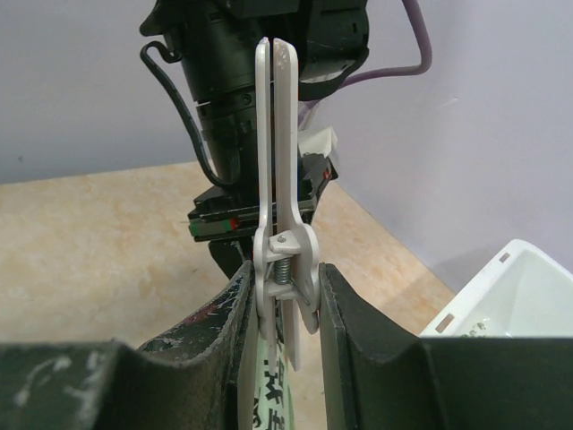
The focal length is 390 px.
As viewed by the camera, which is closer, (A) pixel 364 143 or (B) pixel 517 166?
(B) pixel 517 166

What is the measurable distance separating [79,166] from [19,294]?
0.853 ft

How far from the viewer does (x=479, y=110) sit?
0.599m

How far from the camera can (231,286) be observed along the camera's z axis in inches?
4.61

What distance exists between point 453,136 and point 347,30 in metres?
0.453

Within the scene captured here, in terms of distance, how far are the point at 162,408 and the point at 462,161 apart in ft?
2.218

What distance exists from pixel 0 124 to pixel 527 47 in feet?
2.343

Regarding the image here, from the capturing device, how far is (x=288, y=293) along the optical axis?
0.138 metres

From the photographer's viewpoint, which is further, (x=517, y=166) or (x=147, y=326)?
(x=517, y=166)

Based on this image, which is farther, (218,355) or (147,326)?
(147,326)

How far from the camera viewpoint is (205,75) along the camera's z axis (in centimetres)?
22.1

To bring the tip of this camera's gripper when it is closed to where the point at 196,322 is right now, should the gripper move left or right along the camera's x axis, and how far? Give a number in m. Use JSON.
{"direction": "left", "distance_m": 0.024}

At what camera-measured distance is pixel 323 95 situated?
0.258m

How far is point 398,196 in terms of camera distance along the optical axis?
28.80 inches

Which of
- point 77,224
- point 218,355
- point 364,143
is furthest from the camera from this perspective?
point 364,143

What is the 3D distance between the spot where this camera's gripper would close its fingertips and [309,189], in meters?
0.080

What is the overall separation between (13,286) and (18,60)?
261 mm

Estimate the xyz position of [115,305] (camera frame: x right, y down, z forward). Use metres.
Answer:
(-0.182, 0.097, 0.420)

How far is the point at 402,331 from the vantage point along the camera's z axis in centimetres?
8.3

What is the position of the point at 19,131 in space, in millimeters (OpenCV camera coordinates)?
(-346, -108, 514)

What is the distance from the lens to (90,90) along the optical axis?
1.756ft

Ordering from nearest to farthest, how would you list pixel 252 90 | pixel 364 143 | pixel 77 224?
pixel 252 90 → pixel 77 224 → pixel 364 143

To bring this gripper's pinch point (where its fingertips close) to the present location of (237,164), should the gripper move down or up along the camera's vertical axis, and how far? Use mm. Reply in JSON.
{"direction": "up", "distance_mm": 52}

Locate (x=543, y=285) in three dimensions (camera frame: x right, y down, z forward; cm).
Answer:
(38.4, 10.5, 55.6)

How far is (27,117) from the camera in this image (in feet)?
1.672

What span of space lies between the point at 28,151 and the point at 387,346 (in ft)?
1.984

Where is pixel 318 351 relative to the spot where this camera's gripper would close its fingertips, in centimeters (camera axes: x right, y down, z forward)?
(3.6, 14.4, 31.8)
